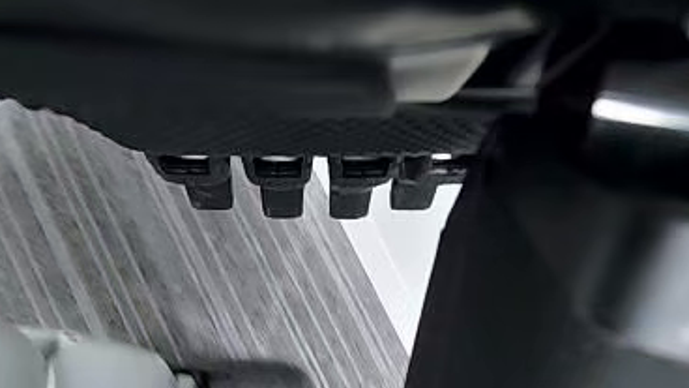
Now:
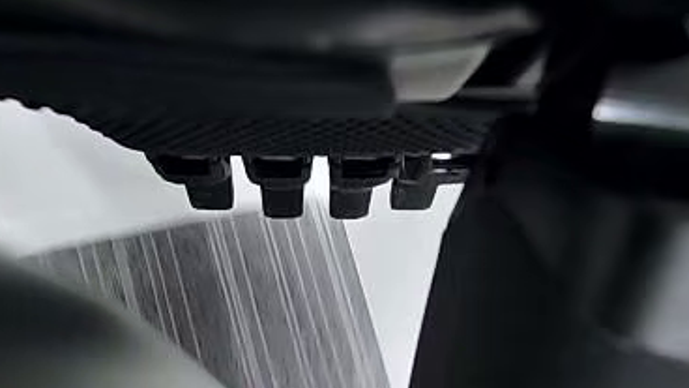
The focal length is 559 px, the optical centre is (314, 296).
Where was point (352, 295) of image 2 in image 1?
hidden
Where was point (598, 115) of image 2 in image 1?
on the gripper
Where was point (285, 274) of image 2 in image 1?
hidden
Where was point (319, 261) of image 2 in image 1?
hidden
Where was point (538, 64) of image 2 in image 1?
on the gripper
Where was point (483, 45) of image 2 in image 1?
on the gripper
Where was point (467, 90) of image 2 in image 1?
on the gripper
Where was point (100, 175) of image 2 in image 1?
out of view
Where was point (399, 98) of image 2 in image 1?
on the gripper
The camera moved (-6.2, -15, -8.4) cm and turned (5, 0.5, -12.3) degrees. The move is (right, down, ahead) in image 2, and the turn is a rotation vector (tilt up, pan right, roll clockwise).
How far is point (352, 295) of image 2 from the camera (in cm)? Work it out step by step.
Match in image 1: hidden, so can't triangulate
Estimated depth ≈ 72.1 cm
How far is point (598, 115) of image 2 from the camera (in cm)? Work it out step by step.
Match in image 1: it moves with the camera, so can't triangulate
Estimated depth ≈ 3.9 cm
